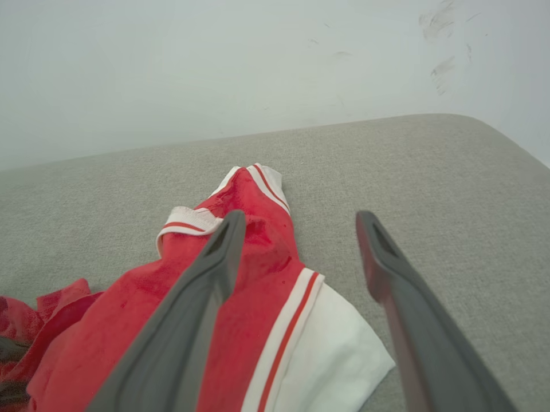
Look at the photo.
How far is it from the wall at (161, 68) over to point (541, 124), in inches? Just the number. 33.2
Estimate the distance that separates point (491, 197) and point (105, 42). (Unit: inches) Just the number. 25.4
Say the depth of the wall at (161, 68). (Unit: inches) Just the number. 21.1
what is distance between point (47, 274) and point (451, 159)
(Unit: inches) Just the number. 17.4
